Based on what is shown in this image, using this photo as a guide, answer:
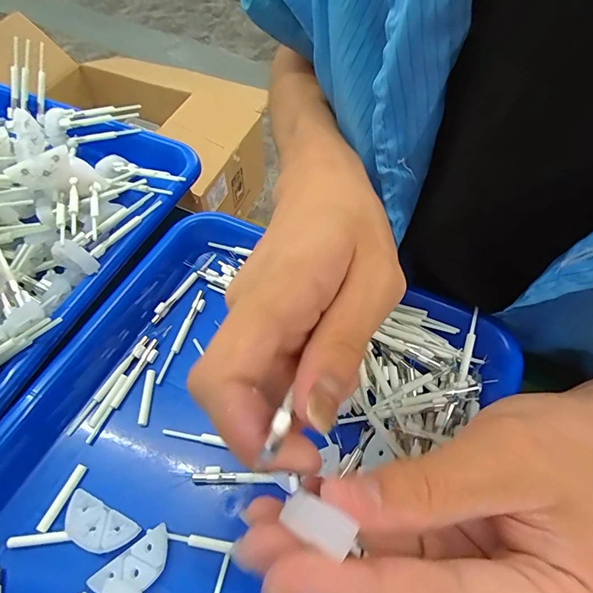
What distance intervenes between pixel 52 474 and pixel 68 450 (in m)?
0.01

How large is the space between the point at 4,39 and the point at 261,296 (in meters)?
1.43

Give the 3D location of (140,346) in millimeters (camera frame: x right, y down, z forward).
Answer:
(-100, 32, 268)

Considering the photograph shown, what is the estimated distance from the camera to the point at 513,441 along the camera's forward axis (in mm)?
127

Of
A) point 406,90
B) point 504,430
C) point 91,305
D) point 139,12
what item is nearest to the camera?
point 504,430

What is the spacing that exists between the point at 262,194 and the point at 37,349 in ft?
3.65

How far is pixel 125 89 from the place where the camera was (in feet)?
4.10

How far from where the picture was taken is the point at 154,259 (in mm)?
284

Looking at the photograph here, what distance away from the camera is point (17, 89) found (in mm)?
349

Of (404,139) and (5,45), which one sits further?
(5,45)

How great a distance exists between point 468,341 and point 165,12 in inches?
85.85

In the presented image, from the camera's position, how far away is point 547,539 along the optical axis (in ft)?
0.39

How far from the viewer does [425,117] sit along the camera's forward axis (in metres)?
0.19

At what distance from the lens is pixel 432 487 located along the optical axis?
0.12m

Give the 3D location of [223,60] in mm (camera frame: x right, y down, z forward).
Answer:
(-300, -974, 1719)

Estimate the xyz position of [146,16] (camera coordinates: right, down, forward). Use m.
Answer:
(-0.661, -1.236, 1.840)

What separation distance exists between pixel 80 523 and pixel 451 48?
0.28 metres

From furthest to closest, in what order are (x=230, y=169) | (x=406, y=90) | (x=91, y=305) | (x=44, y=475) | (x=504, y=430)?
(x=230, y=169) > (x=91, y=305) > (x=44, y=475) > (x=406, y=90) > (x=504, y=430)

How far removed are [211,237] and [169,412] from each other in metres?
0.13

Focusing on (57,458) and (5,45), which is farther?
(5,45)

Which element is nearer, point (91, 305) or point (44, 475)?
point (44, 475)

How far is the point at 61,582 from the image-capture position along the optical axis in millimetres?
201

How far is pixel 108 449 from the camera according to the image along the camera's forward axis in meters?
0.24
